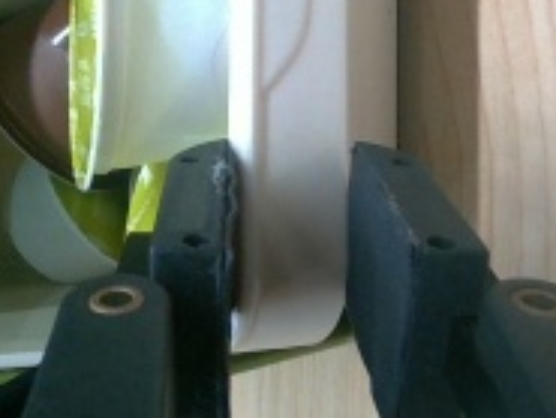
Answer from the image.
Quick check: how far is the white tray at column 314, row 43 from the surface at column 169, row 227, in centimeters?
Somewhere around 3.7 centimeters.
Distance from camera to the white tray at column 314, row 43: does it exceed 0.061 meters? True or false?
True
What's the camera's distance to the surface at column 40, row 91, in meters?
I'd estimate 0.141 meters.
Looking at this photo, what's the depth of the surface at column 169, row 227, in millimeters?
78 millimeters, roughly.
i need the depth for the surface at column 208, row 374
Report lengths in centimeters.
The surface at column 208, row 374 sits about 7.9 centimeters away.
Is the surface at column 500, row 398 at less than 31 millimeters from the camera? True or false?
False
